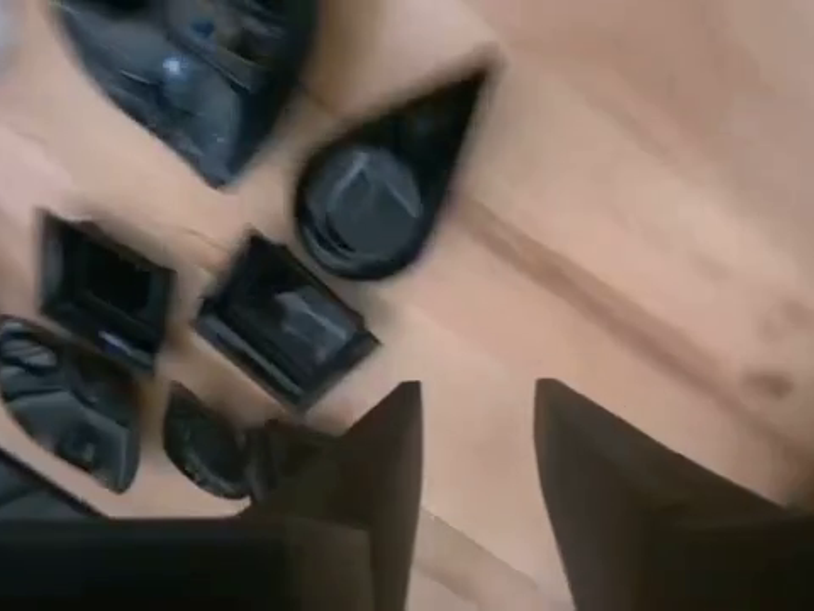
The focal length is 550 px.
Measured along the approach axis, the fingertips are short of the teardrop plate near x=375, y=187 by 79 mm.
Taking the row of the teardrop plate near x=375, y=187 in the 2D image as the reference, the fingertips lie below it.
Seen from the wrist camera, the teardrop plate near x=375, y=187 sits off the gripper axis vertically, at 31 mm up.
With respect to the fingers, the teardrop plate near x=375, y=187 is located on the left.
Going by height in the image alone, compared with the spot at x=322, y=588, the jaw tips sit higher.
